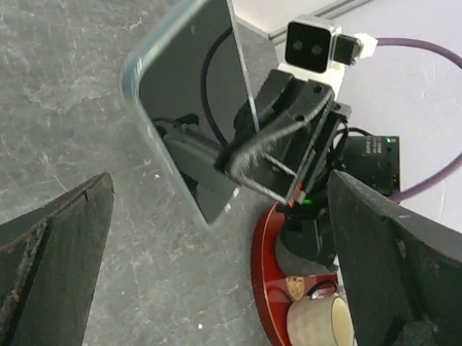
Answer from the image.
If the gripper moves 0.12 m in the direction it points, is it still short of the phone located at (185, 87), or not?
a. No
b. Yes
a. No

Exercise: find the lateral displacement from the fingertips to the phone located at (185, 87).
left by 17 mm

